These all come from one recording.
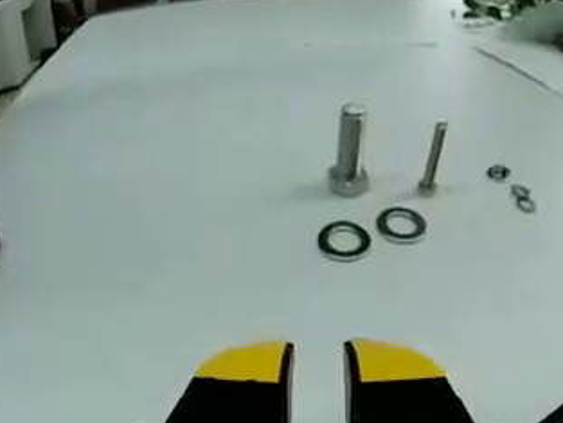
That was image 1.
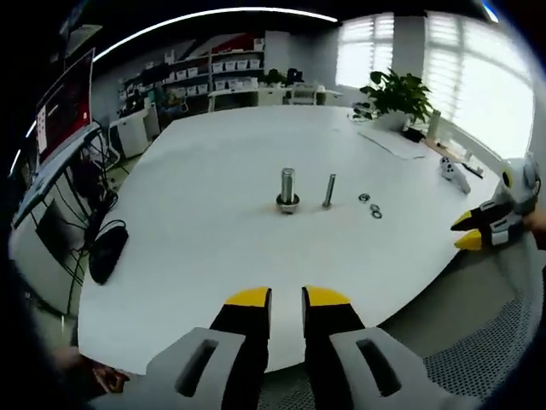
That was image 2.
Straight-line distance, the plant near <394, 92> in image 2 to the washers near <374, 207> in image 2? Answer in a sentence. I'd say 79.1cm.
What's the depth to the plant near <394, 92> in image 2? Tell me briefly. Somewhere near 64.0cm.
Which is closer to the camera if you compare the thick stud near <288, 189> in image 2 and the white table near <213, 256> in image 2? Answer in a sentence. That's the white table.
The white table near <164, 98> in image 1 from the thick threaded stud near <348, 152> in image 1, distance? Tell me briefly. Looks like 27.2cm.
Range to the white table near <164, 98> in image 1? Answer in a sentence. It's 43.5cm away.
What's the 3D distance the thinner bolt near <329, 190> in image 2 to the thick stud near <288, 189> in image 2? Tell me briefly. roughly 6.3cm
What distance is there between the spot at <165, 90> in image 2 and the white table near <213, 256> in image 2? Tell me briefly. Roughly 580.0cm in a straight line.
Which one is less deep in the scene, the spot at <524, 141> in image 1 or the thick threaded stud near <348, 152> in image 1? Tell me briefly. Looks like the thick threaded stud near <348, 152> in image 1.
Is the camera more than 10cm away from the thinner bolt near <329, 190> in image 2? yep
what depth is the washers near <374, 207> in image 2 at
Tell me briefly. 29.1cm, roughly.
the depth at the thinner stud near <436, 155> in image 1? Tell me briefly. 26.5cm or so.
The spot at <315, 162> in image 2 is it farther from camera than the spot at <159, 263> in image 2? yep
